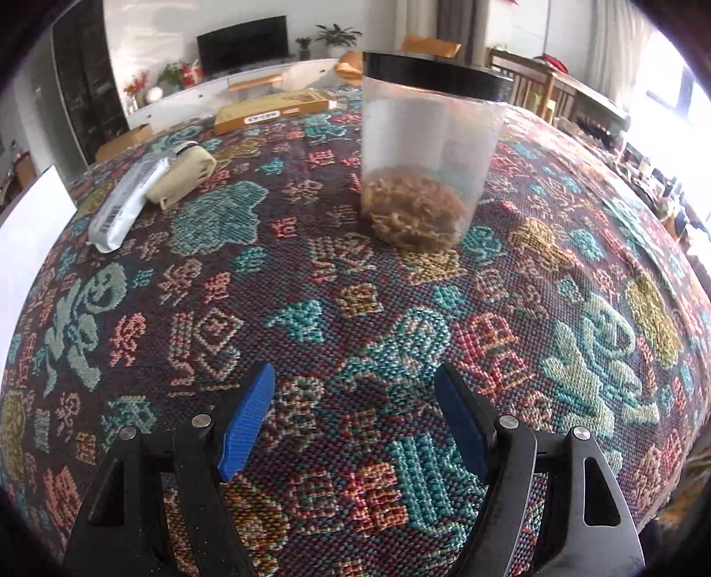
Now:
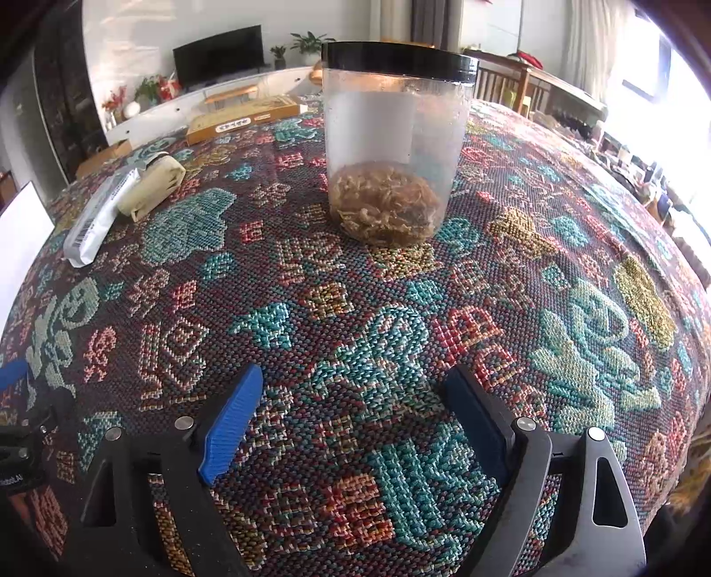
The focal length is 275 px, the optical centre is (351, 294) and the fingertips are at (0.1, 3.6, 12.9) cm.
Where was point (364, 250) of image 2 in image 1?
[393, 252]
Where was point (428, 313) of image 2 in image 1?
[450, 317]
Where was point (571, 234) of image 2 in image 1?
[588, 248]
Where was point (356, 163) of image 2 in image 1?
[388, 167]
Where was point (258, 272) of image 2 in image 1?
[292, 268]
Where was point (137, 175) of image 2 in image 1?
[167, 164]
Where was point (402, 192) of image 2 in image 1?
[431, 199]
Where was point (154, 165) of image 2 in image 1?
[184, 155]
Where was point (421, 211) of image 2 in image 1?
[449, 219]
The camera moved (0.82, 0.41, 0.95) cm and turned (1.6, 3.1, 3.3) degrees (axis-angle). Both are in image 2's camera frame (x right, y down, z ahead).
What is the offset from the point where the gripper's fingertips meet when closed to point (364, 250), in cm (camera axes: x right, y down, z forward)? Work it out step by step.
Same point in image 1: (393, 252)
Lens distortion: small
Corrected for the turn = (393, 252) rotated by (-1.6, -3.1, -3.3) degrees = (376, 258)
Shift in x = 376 - 364 = 12 px
Pixels from centre = 376 - 351 = 25 px
Depth = (focal length × move right - pixels from centre × move ahead) / shift = (275 × 0.82 - 25 × 0.95) / 12 = (225.5 - 23.75) / 12 = 201.75 / 12 = 16.8 cm
Right of the camera = (x - centre x) × depth / focal length = (364 - 351) × 16.8 / 275 = 0.8 cm
Down from the camera = (y - centre y) × depth / focal length = (250 - 294) × 16.8 / 275 = -2.7 cm
From the fingertips = (right, down, depth) - fingertips = (0.8, -2.7, 16.8) - (0.1, 3.6, 12.9) = (0.7, -6.3, 3.9) cm
Between the fingers? no
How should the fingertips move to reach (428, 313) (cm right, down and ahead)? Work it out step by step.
Same point in image 1: (450, 317)
Lens distortion: small
Corrected for the turn = (450, 317) rotated by (-1.6, -3.1, -3.3) degrees = (435, 319)
Shift in x = 435 - 428 = 7 px, too small to triangulate
Depth by eye ≈ 13.8 cm
Right of the camera = (x - centre x) × depth / focal length = (428 - 351) × 13.8 / 275 = 3.9 cm
Down from the camera = (y - centre y) × depth / focal length = (313 - 294) × 13.8 / 275 = 1.0 cm
From the fingertips = (right, down, depth) - fingertips = (3.9, 1.0, 13.8) - (0.1, 3.6, 12.9) = (3.8, -2.6, 0.9) cm
Between the fingers? no
